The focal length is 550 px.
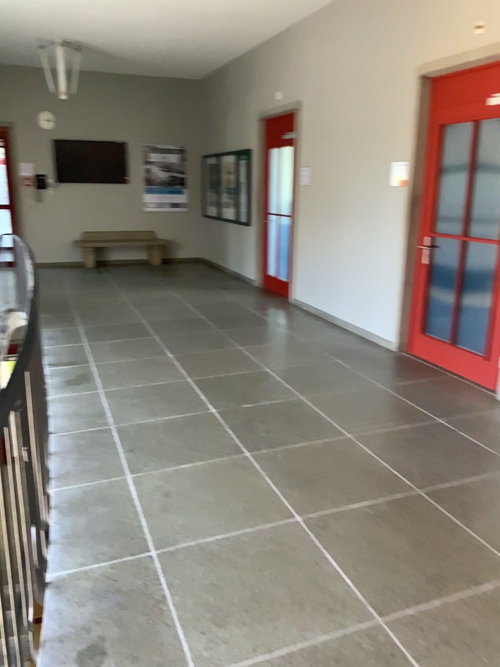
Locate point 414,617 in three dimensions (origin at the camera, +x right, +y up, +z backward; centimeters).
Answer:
(60, -106, -201)

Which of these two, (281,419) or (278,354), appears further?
(278,354)

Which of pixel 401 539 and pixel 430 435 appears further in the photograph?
pixel 430 435

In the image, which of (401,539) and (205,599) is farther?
(401,539)

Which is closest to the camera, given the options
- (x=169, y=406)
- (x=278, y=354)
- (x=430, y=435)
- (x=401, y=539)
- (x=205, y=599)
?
(x=205, y=599)

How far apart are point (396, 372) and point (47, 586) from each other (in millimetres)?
3222

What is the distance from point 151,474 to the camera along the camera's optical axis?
2.98 meters

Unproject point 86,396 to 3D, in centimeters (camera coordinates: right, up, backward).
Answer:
(-119, -51, -403)

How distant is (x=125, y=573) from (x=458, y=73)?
4119 mm

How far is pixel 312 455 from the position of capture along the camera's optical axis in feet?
10.5

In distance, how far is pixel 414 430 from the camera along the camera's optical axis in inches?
140

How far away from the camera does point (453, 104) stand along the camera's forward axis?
432 centimetres

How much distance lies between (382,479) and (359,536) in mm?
550

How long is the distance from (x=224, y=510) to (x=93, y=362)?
8.12ft

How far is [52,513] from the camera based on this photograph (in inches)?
103

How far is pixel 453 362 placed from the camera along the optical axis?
453 centimetres

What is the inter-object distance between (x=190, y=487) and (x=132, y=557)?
22.9 inches

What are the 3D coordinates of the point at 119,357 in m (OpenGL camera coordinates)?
(-1.14, -0.27, -4.88)

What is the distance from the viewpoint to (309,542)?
243 cm

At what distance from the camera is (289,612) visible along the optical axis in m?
2.03

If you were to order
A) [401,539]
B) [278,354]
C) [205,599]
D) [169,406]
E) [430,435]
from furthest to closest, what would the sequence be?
[278,354] → [169,406] → [430,435] → [401,539] → [205,599]

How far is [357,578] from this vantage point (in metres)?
2.20

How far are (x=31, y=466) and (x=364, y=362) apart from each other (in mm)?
3329
